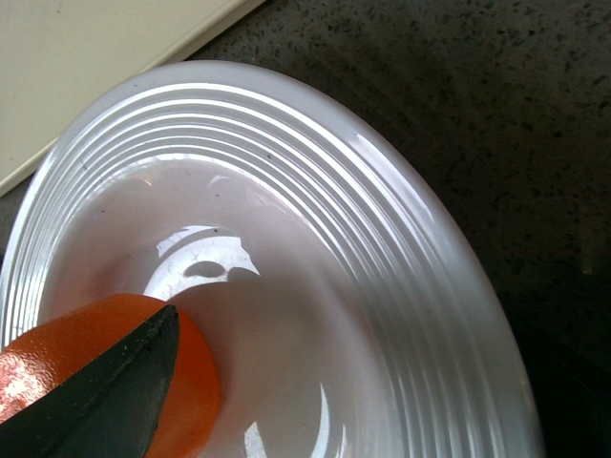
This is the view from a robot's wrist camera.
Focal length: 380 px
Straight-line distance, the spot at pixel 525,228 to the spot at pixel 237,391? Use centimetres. ~10.2 centimetres
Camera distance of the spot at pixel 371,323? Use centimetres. The depth is 8.6 centimetres.
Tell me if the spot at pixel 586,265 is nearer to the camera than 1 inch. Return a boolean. False
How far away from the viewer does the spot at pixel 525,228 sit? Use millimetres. Somewhere near 92 millimetres.
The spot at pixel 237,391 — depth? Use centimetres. I'd estimate 13.0 centimetres.
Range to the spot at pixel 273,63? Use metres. 0.128 metres, roughly.
